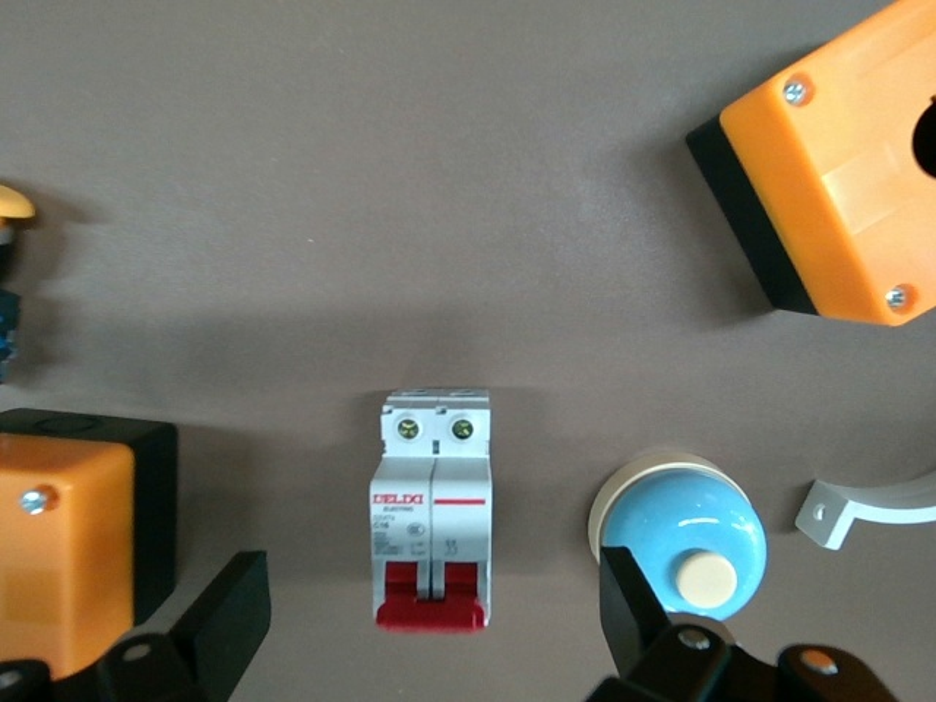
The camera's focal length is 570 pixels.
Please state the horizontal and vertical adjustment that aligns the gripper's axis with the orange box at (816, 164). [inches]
Right: 4 inches, up: 4 inches.
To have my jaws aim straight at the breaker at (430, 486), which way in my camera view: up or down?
Up.
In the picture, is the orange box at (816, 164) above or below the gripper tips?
Above.
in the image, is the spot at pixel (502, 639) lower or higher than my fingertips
Lower.
